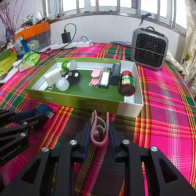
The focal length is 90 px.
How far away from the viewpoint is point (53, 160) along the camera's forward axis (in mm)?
60

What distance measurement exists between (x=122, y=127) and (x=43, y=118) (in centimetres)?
13.1

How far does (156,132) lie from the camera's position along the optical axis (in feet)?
0.414

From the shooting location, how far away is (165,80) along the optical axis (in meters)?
0.228

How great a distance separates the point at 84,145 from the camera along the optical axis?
0.236 ft

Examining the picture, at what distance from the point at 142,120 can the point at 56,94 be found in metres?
0.153

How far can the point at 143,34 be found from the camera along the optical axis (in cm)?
19.4

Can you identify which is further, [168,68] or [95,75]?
[168,68]

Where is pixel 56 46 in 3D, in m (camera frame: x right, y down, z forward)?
(-0.239, -0.299, 0.439)

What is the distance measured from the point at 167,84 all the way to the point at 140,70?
0.312 ft

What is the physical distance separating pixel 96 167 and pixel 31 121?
0.375 ft

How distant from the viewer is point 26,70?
12.07 inches

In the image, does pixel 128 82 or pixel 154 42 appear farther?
pixel 154 42

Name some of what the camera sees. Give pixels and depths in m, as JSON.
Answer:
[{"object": "pink ear-hook", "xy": [99, 135], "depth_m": 0.117}, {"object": "grey fan heater", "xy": [149, 50], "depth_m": 0.215}, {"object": "open green box", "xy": [99, 105], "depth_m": 0.144}, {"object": "white power strip", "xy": [72, 44], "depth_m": 0.422}, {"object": "bench", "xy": [166, 105], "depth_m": 0.162}, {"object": "crumpled green bag", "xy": [29, 60], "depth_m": 0.289}]

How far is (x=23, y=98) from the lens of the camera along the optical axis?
7.49 inches

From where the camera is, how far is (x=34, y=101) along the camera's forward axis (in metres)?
0.180

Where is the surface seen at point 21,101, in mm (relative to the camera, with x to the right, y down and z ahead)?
(-202, 7, 182)

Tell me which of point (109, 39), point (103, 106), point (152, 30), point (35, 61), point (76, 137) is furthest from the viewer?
point (109, 39)
